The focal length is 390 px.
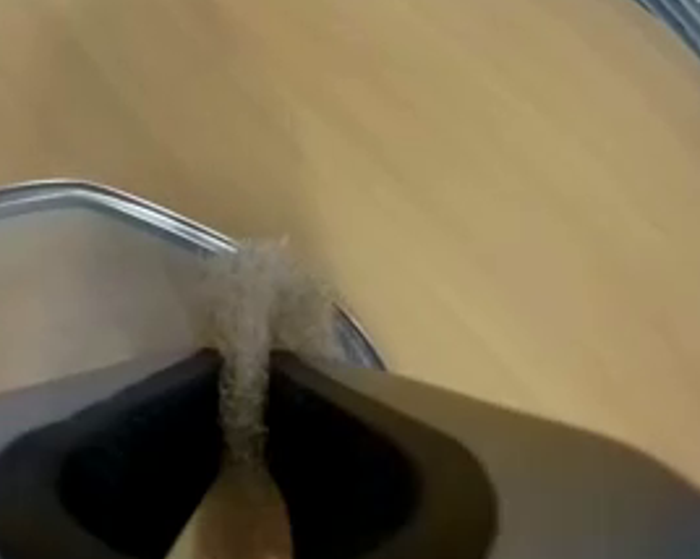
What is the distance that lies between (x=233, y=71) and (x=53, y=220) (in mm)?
121

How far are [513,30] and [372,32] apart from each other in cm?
13.3

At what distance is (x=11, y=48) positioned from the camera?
0.141m

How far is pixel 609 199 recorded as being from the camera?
0.245 metres

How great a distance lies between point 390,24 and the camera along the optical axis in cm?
23.1

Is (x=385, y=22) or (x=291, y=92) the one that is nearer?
(x=291, y=92)

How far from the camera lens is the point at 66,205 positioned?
0.138m

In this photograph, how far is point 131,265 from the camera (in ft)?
0.472

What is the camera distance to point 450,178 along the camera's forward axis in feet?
0.679

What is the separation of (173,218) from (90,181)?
0.143ft

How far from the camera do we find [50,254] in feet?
0.434

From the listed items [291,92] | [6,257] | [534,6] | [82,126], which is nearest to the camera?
[6,257]

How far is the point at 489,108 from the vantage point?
0.233 m

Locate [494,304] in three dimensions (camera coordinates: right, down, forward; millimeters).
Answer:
(69, 13, 195)

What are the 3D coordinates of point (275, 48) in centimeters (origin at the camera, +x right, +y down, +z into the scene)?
(-3.9, -13.1, 19.6)

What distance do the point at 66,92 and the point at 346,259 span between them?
6.44 inches

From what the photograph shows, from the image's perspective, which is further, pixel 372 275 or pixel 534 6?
pixel 534 6

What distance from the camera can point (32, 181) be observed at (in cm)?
13.3

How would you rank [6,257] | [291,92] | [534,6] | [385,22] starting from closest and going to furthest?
[6,257], [291,92], [385,22], [534,6]

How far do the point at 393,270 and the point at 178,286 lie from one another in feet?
0.303

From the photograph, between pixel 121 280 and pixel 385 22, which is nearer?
pixel 121 280

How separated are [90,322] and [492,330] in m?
0.172

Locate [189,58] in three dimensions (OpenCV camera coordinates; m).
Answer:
(-0.084, -0.117, 0.177)
